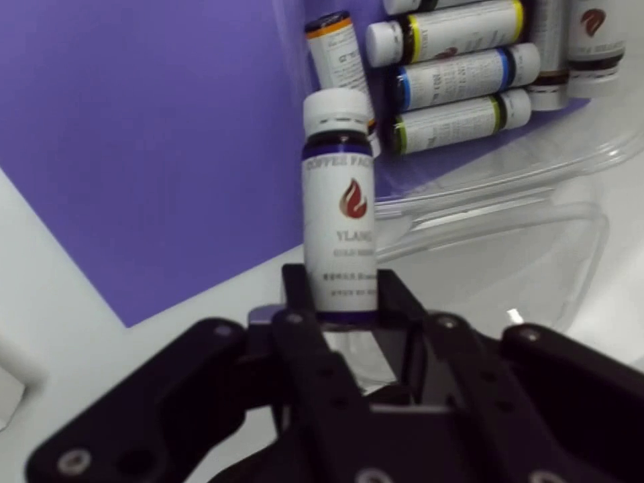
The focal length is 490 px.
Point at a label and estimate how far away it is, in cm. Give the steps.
Pixel: (339, 186)
Edges: (337, 146), (341, 312)
Apparent size = √((341 - 337)² + (312 - 146)²) = 166 px
Physical size ≈ 5.6 cm
Distance = focal length · physical size / apparent size = 490 · 5.6 / 166 = 16.5 cm
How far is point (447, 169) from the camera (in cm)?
30.7
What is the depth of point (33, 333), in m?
0.331
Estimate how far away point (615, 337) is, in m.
0.390
